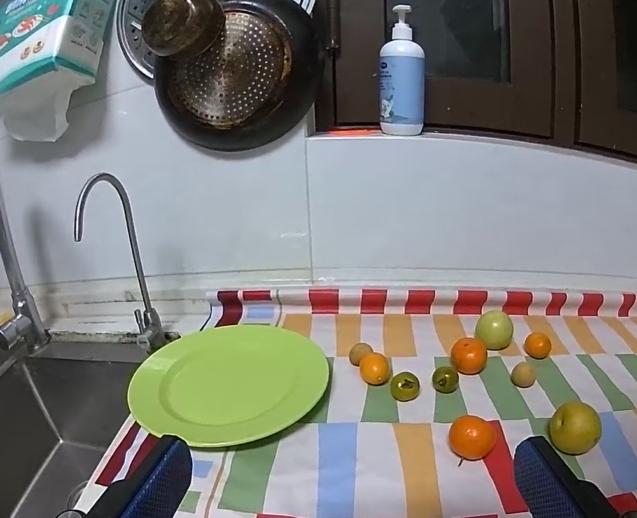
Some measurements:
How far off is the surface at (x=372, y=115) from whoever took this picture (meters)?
0.547 m.

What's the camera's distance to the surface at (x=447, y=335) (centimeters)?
48.4 cm.

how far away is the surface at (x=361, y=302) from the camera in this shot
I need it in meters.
0.546 m.

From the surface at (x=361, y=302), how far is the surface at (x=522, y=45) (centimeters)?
47.4 cm.

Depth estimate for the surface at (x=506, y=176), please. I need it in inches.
19.2 in.

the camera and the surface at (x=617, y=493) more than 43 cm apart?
No.

